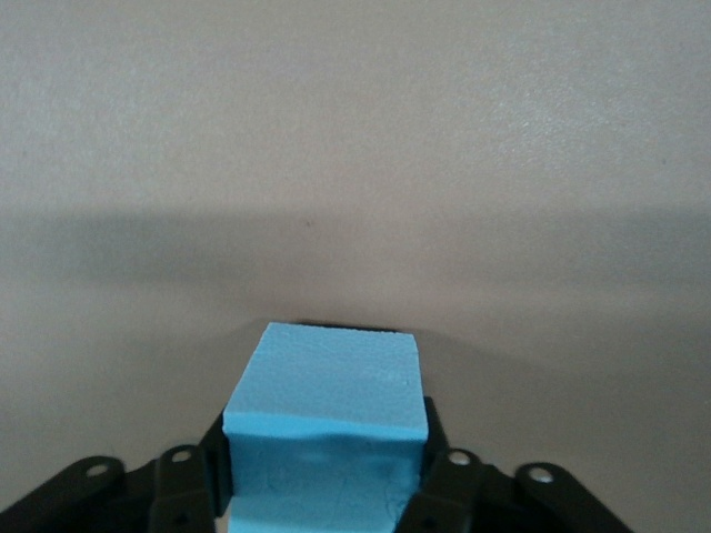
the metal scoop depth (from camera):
can't see any metal scoop
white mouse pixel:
not visible
est. distance the blue block at (329, 390) to point (328, 468):
23 mm
